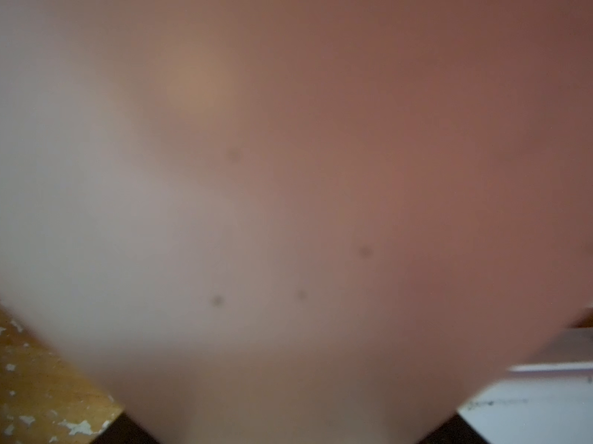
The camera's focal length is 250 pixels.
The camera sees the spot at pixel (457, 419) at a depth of 6.6 centimeters.
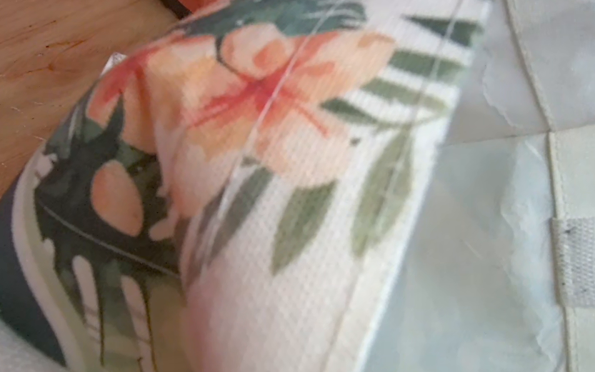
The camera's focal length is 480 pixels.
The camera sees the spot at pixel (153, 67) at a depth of 9.4 centimeters.
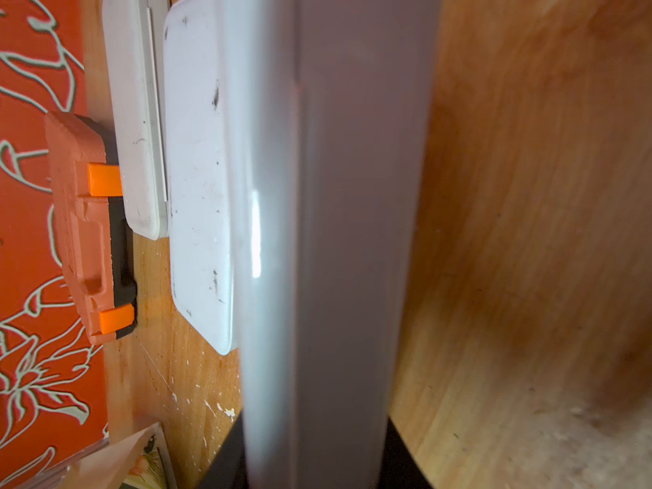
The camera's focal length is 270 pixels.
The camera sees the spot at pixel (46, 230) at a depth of 48.1 centimeters.
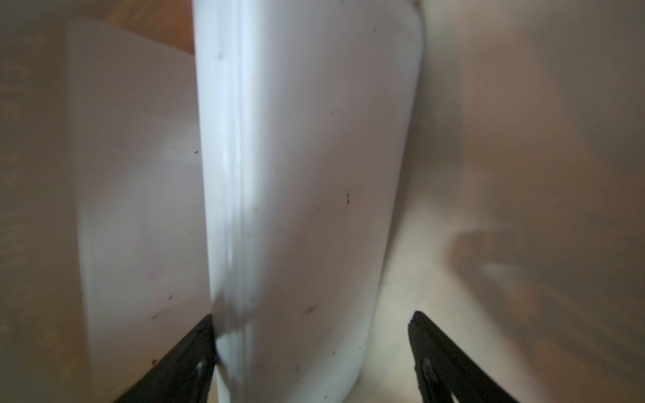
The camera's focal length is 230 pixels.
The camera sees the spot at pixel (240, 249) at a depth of 6.9 centimeters.
